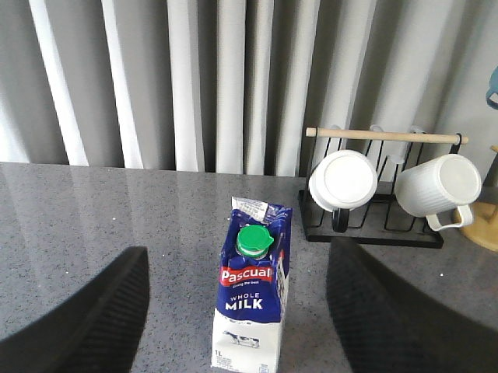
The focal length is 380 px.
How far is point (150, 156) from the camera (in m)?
0.786
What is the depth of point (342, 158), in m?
0.556
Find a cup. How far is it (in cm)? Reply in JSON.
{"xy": [441, 184], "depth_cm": 54.2}
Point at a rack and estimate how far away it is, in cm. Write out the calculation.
Pixel: (377, 223)
Endpoints: (379, 244), (385, 132)
Size in pixels = √((385 - 379)² + (244 - 132)²) = 112 px
Physical size ≈ 18.8 cm
Distance = focal length × physical size / size in pixels = 380 × 18.8 / 112 = 63.8 cm
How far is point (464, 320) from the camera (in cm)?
7.3
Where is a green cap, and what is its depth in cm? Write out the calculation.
Pixel: (254, 240)
Endpoints: (249, 257), (259, 225)
Size in pixels = √((259 - 249)² + (257 - 225)²) = 34 px
Physical size ≈ 3.1 cm
Distance = focal length × physical size / size in pixels = 380 × 3.1 / 34 = 34.6 cm
